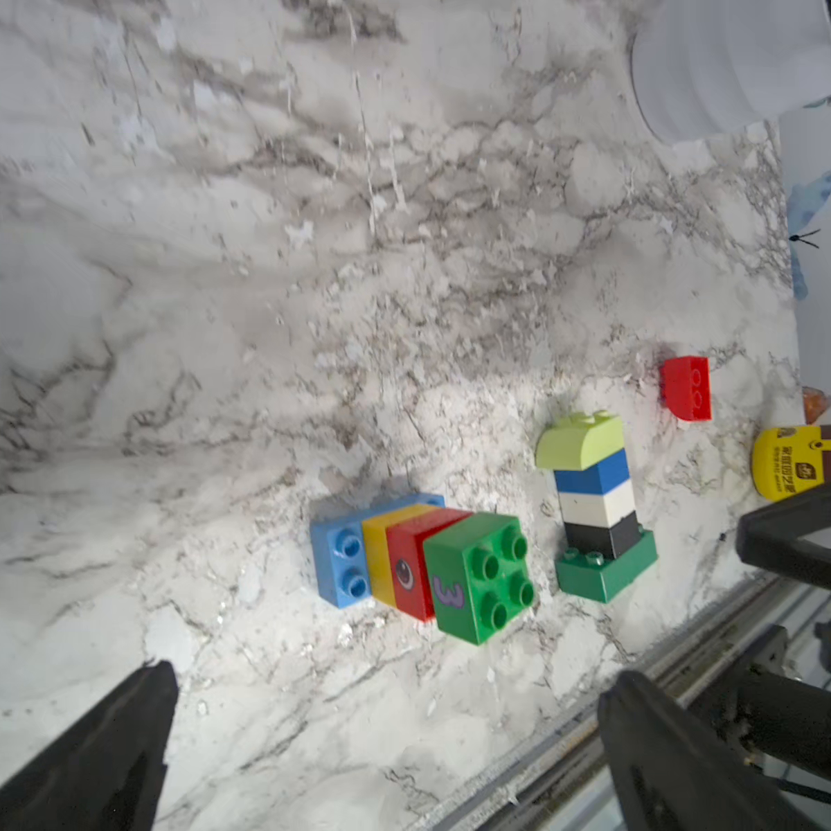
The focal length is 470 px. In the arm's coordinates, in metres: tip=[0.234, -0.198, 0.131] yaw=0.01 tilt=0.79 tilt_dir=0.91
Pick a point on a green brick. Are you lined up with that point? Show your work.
Green brick: pixel (482, 590)
Where the gripper would land if lowered vertically: (235, 586)
Error right in the image ≈ 0.059 m
Error up in the image ≈ 0.005 m
Image right, in the arm's axes = (cos(yaw), sin(yaw)) = (cos(0.01), sin(0.01)) = (1.000, 0.010)
Image up, in the arm's axes = (-sin(yaw), cos(yaw)) = (-0.010, 1.000)
Move = error right × image right + error up × image up = 0.059 × (1.000, 0.010) + 0.005 × (-0.010, 1.000) = (0.059, 0.006) m
New position = tip + move = (0.234, -0.198) + (0.059, 0.006) = (0.293, -0.192) m
Length of the move = √(0.059² + 0.006²) = 0.059 m
Lined up (within 0.02 m)? 0.059 ≥ 0.02, so no
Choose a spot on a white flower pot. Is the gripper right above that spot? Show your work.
White flower pot: pixel (731, 61)
Where the gripper would land if lowered vertically: (235, 586)
Error right in the image ≈ 0.298 m
Error up in the image ≈ 0.304 m
Image right, in the arm's axes = (cos(yaw), sin(yaw)) = (cos(0.01), sin(0.01)) = (1.000, 0.010)
Image up, in the arm's axes = (-sin(yaw), cos(yaw)) = (-0.010, 1.000)
Move = error right × image right + error up × image up = 0.298 × (1.000, 0.010) + 0.304 × (-0.010, 1.000) = (0.295, 0.307) m
New position = tip + move = (0.234, -0.198) + (0.295, 0.307) = (0.529, 0.109) m
Length of the move = √(0.295² + 0.307²) = 0.426 m
Lined up (within 0.02 m)? 0.426 ≥ 0.02, so no
